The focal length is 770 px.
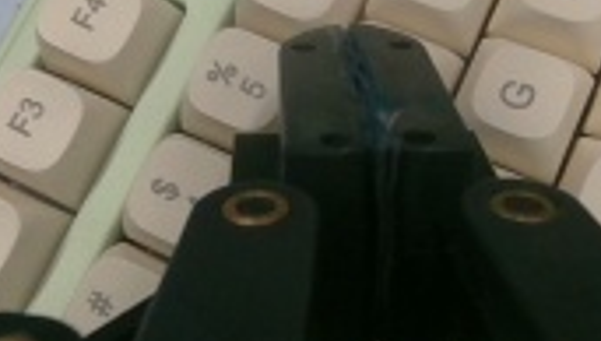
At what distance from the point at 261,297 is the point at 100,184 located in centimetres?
6.1

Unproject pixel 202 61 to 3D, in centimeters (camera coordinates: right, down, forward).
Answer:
(-1.5, -1.6, 11.4)

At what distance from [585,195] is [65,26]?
0.080 metres

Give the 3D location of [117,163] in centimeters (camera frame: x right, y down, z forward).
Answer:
(-2.8, -0.1, 11.9)

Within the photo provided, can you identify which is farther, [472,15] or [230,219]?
[472,15]

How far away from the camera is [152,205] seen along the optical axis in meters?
0.110

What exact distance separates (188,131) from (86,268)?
25 millimetres

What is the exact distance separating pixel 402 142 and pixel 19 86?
64 mm

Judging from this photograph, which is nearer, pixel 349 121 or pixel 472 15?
pixel 349 121

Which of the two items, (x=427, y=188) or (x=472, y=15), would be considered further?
(x=472, y=15)

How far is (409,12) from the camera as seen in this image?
114mm

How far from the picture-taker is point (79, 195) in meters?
0.118

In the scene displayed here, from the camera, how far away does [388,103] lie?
8.9cm

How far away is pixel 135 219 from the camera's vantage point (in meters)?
0.109

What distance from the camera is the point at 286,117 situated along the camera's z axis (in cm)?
8.8

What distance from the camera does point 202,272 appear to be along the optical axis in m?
0.068

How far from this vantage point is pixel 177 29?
0.409 feet

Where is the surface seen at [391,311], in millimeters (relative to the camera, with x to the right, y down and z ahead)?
(10, 16, 87)

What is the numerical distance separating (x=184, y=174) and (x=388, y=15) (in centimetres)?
3.9

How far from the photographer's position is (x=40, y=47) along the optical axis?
11.8 centimetres

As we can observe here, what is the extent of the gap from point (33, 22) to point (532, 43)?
0.080 meters
